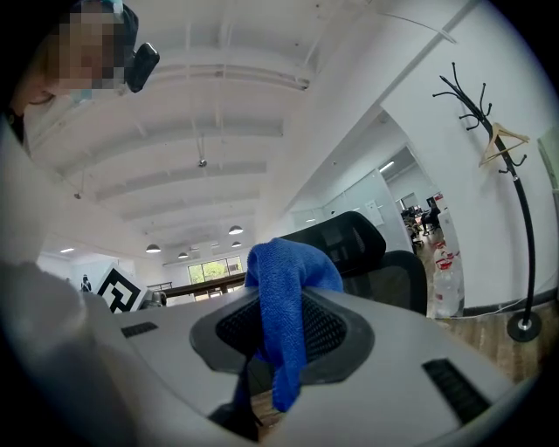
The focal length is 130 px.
- How far is pixel (300,183) from me, looking through this camera in feet? A rough figure will do. Just the number.
= 8
- Work out how far pixel (272,201) is from the camera's viewpoint. I need it in feet. A rough figure will do. Just the number.
= 13
- Is it the blue cloth at pixel (285,271) or the chair at pixel (371,248) that's farther from the camera?
= chair
